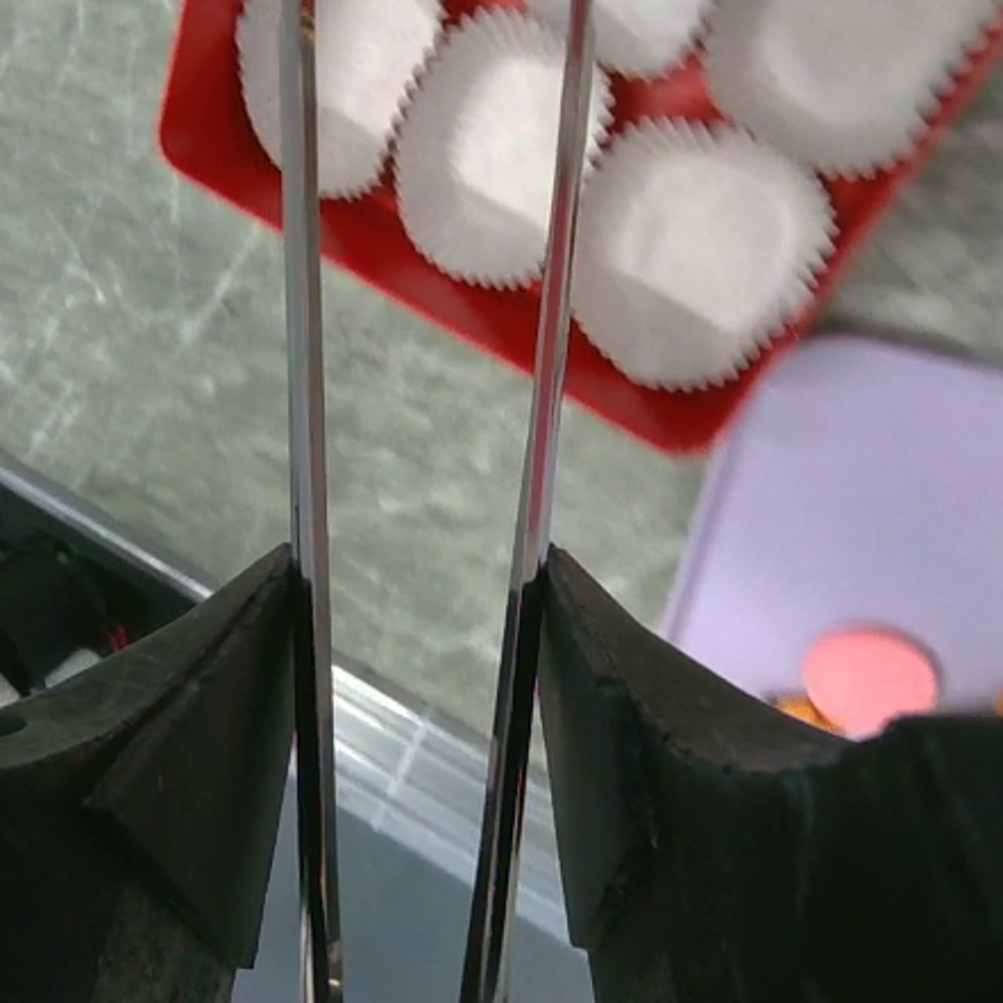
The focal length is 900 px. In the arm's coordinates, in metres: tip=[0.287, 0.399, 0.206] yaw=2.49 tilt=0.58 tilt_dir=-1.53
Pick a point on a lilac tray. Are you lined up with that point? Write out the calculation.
Lilac tray: at (956, 504)
Going straight down, the gripper lands at: (646, 304)
Error right in the picture ≈ 0.107 m
Error up in the picture ≈ -0.058 m
Picture right, in the arm's axes = (cos(yaw), sin(yaw)) = (cos(2.49), sin(2.49)) = (-0.795, 0.606)
Picture up, in the arm's axes = (-sin(yaw), cos(yaw)) = (-0.606, -0.795)
Move = error right · picture right + error up · picture up = 0.107 · (-0.795, 0.606) + (-0.058) · (-0.606, -0.795) = (-0.050, 0.111) m
Target = tip + move = (0.287, 0.399) + (-0.050, 0.111) = (0.237, 0.510) m
Distance to move = √((-0.050)² + 0.111²) = 0.122 m
Lined up (within 0.02 m)? 0.122 ≥ 0.02, so no
